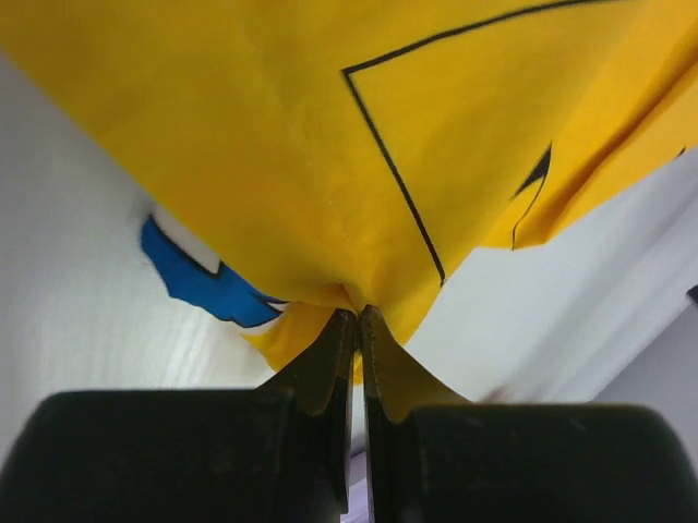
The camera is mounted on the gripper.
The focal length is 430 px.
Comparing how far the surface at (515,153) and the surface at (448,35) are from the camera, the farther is the surface at (515,153).
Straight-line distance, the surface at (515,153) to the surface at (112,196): 15.7 cm.
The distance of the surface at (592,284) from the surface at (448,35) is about 32.1 cm.
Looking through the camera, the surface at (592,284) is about 38.5 cm away.
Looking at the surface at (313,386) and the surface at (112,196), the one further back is the surface at (112,196).
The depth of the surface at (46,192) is 11.4 cm.
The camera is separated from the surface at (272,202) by 13.8 cm.
